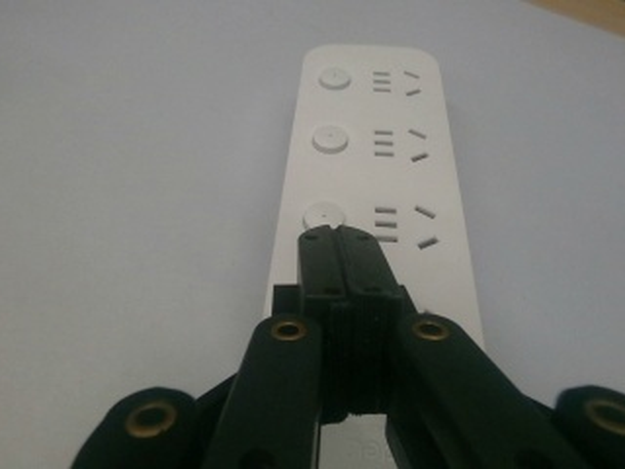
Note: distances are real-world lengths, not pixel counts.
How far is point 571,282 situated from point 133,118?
0.751 feet

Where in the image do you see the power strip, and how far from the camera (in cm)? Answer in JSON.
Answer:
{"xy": [364, 147], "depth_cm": 17.9}

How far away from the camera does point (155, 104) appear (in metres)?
0.239

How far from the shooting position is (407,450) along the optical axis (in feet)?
0.228

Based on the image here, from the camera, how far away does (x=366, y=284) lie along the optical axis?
3.19 inches

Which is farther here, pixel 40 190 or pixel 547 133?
pixel 547 133

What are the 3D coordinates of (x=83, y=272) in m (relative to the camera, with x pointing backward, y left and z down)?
(-0.174, 0.097, 0.016)

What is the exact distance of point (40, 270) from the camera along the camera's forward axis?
0.173m

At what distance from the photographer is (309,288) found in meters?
0.080

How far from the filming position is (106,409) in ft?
0.468

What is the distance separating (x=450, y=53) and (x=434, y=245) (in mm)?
180

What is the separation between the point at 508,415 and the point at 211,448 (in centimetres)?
3.7

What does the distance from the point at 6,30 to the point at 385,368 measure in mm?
347

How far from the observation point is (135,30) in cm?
28.5

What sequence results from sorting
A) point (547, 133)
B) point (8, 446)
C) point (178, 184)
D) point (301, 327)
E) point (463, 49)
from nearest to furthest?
1. point (301, 327)
2. point (8, 446)
3. point (178, 184)
4. point (547, 133)
5. point (463, 49)

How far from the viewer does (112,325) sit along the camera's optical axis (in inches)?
6.32

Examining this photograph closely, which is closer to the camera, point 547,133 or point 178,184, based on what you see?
point 178,184

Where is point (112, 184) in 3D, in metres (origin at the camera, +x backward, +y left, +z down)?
(-0.202, 0.098, -0.024)
